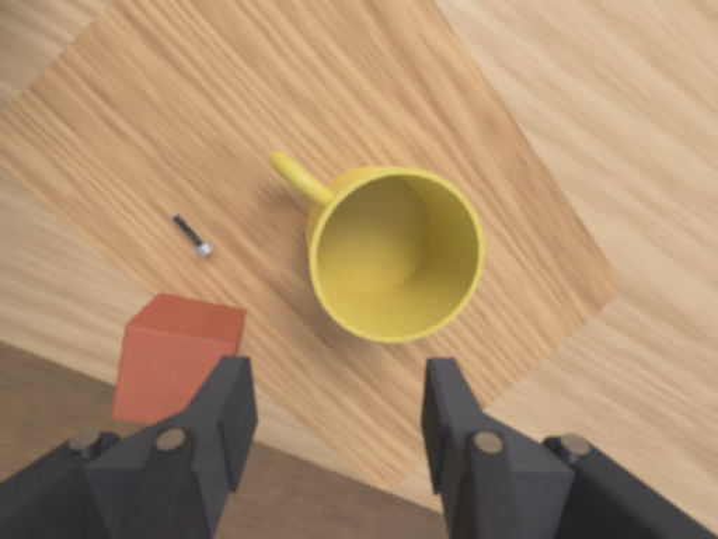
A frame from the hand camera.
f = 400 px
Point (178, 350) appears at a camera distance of 0.220 m.
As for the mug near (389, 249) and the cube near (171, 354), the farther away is the mug.
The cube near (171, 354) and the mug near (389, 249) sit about 0.152 m from each other.
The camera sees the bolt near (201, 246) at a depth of 0.256 m.
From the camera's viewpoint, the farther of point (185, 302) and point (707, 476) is point (707, 476).
